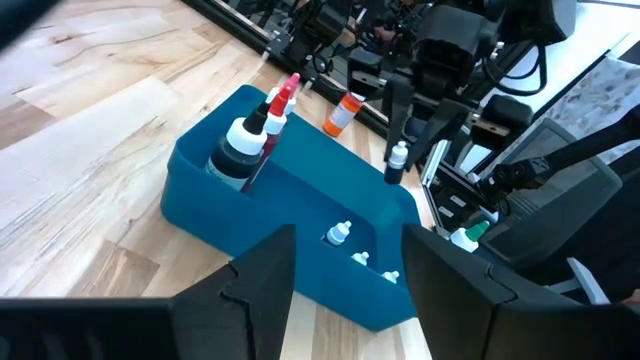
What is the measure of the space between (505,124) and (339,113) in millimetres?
310

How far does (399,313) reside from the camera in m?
0.283

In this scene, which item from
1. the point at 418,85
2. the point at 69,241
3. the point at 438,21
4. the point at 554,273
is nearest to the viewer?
the point at 69,241

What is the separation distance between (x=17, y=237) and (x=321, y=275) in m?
0.203

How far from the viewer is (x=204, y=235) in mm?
264

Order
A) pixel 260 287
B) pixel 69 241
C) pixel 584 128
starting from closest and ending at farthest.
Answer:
pixel 260 287 → pixel 69 241 → pixel 584 128

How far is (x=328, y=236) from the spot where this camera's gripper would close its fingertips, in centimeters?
21.8

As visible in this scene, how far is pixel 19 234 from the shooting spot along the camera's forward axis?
194 mm

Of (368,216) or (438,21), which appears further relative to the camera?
(368,216)

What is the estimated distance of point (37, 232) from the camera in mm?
200

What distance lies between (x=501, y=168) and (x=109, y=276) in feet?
2.908

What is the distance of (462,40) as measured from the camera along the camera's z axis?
27.9 cm

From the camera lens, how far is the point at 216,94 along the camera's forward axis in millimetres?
457

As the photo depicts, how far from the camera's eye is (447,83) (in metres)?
0.325

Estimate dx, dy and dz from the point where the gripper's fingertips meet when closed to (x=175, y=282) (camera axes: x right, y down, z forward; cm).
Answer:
(-11.5, 5.2, 12.1)

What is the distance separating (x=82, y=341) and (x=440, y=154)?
766 mm

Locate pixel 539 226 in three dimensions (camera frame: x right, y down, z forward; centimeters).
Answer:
(107.4, 21.5, 158.7)

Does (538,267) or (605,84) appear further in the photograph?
(605,84)

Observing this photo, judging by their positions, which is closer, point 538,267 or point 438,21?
point 438,21

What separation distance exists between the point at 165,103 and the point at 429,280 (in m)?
0.375

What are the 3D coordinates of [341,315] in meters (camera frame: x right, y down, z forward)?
(0.018, 0.123, 0.299)

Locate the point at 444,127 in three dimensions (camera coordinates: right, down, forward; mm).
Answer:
(121, -55, 319)

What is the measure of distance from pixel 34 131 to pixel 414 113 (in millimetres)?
340

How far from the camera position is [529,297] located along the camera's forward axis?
0.058 metres

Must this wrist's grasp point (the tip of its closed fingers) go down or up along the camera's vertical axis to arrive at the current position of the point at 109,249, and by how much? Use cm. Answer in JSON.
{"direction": "down", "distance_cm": 2.6}

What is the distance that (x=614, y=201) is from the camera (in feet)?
4.634

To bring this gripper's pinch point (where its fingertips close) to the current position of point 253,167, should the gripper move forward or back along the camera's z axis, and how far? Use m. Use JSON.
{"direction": "forward", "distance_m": 0.144}
